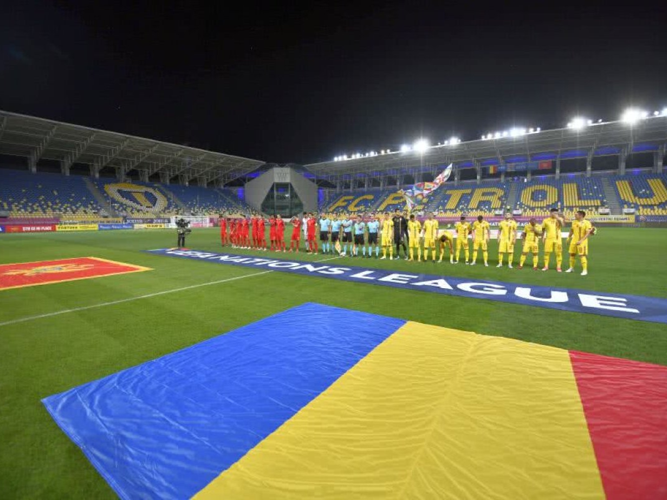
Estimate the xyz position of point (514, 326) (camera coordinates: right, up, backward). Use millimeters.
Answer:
(2772, -1179, -5036)

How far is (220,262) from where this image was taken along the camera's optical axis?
458 inches

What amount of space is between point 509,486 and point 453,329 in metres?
2.95

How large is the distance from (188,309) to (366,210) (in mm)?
48170

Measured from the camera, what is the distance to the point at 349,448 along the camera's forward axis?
2.34 metres

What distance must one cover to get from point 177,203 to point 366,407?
171 feet

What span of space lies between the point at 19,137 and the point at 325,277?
43.1 m

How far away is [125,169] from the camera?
45.8m

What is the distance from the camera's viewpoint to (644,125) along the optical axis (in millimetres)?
33458

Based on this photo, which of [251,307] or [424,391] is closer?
[424,391]

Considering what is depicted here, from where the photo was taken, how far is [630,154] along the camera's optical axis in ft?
137

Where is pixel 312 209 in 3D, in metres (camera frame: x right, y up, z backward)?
(-4.08, 7.76, -61.00)

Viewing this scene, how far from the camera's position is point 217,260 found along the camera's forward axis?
12.1 meters

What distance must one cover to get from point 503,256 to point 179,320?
40.3 ft

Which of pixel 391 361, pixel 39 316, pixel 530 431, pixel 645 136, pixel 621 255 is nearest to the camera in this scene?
pixel 530 431

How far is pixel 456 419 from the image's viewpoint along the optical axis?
2.70 metres

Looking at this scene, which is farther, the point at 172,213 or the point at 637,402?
the point at 172,213

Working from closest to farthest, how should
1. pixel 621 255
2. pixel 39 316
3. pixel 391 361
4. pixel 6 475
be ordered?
pixel 6 475 < pixel 391 361 < pixel 39 316 < pixel 621 255

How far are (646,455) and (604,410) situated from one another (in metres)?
0.56

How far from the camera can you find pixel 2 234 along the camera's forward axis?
27.8 meters

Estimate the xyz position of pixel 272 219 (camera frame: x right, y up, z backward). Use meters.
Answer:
(-2.93, 1.45, -15.08)

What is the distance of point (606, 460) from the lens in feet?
7.44
